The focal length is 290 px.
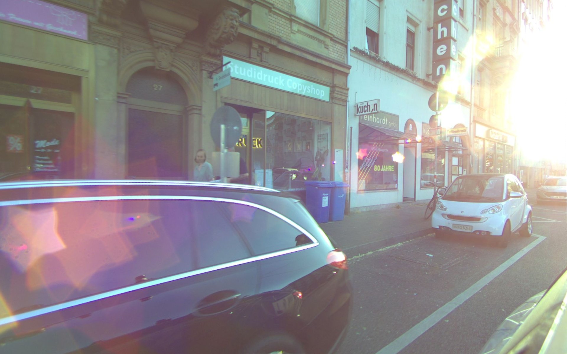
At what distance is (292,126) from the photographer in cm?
1099

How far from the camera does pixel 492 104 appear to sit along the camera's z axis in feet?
62.8

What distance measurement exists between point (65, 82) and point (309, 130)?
7.03 metres

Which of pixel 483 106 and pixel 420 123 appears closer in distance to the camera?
pixel 420 123

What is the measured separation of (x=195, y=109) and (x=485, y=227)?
6.61 metres

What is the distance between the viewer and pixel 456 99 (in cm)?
1526

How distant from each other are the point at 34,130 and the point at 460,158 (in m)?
18.1

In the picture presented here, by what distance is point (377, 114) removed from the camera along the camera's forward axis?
10.5 meters

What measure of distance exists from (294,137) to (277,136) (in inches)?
40.9

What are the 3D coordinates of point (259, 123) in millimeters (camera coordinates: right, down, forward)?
(-776, -1850, 11296)

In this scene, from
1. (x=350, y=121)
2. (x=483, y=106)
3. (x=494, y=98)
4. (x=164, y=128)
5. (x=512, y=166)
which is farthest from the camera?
(x=512, y=166)

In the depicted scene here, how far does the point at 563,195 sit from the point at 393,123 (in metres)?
11.0

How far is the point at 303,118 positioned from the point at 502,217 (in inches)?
215

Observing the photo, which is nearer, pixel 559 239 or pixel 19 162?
pixel 559 239

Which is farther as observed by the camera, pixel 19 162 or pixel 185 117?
pixel 19 162

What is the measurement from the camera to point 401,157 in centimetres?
1174

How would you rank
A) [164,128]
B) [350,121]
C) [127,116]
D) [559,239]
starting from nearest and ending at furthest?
[127,116] < [164,128] < [559,239] < [350,121]

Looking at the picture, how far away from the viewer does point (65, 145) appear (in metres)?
5.39

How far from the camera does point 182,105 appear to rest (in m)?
6.26

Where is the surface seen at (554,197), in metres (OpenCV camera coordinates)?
(14.18, 1.19, 15.16)

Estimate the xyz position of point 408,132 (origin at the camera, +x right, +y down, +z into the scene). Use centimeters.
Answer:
(495, -152, 1127)

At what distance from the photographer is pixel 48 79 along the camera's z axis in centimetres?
505

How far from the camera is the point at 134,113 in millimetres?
5673
